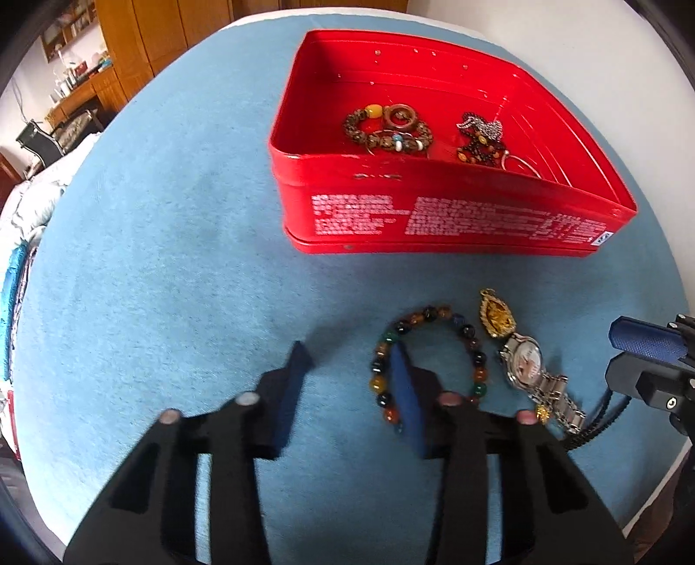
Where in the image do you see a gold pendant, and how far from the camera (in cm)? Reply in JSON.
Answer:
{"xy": [496, 313], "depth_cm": 13.0}

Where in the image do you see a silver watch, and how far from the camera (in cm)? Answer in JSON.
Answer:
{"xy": [527, 363], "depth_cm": 11.7}

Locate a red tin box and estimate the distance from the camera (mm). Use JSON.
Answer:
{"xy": [434, 221], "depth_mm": 119}

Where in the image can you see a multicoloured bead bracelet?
[434, 314]

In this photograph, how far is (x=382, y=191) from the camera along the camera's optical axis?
0.326ft

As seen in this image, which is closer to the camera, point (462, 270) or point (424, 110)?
point (462, 270)

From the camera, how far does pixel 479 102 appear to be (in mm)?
235

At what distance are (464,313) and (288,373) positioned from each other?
0.094 metres

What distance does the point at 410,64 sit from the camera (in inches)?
8.17

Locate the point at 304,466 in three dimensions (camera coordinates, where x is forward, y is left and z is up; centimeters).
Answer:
(9.9, 2.0, -8.0)

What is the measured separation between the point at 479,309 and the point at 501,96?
11.39 inches

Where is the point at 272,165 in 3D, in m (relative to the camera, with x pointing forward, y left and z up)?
(0.093, 0.030, 0.047)

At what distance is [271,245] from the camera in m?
0.143

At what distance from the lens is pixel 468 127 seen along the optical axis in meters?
0.199

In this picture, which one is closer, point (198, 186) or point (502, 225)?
point (502, 225)

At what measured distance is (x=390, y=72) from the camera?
219 millimetres

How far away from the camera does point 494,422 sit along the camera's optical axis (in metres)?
0.067

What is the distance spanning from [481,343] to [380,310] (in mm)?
56

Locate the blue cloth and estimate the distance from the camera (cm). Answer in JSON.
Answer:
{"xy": [152, 260], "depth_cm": 13.6}

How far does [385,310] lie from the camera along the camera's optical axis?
0.131 meters

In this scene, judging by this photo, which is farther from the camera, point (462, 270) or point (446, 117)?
point (446, 117)

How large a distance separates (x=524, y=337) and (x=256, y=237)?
16.1cm
